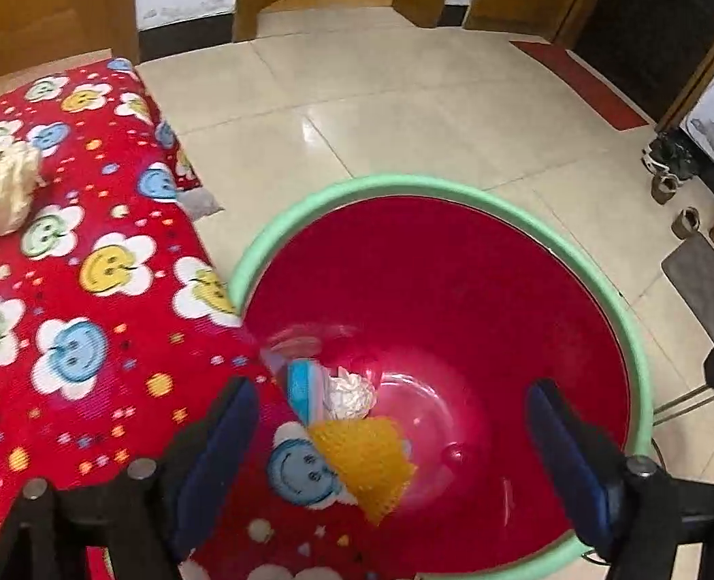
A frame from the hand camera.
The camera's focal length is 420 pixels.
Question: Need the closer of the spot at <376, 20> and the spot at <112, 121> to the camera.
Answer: the spot at <112, 121>

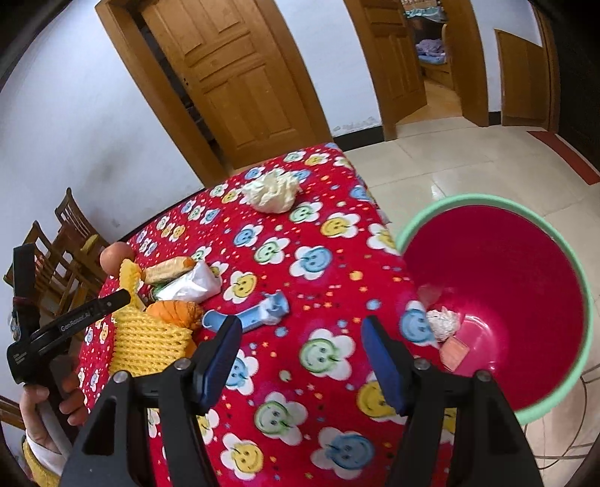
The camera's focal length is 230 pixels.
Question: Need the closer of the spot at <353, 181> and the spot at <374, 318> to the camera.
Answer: the spot at <374, 318>

